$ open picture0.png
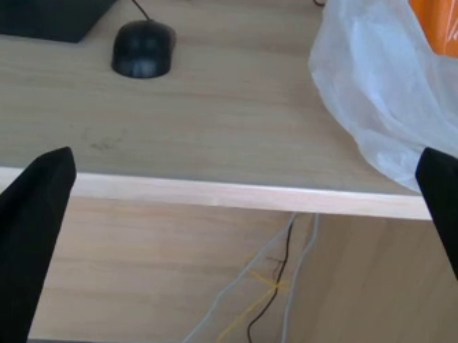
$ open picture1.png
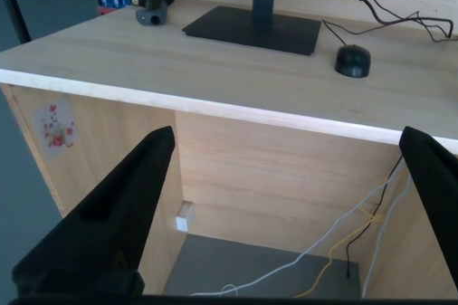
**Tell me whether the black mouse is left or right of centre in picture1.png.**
right

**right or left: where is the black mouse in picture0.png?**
left

